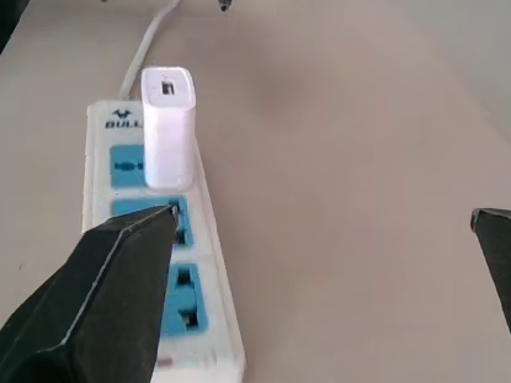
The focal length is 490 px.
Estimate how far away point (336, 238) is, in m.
0.28
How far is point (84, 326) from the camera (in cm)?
6.0
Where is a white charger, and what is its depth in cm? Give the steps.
Position in the image: (168, 88)
Endpoints: (168, 68), (168, 189)
Apparent size = 189 - 68 = 121 px
Real size ~ 5.8 cm
Distance = focal length * real size / apparent size = 490 * 5.8 / 121 = 23.5 cm
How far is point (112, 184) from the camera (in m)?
0.23
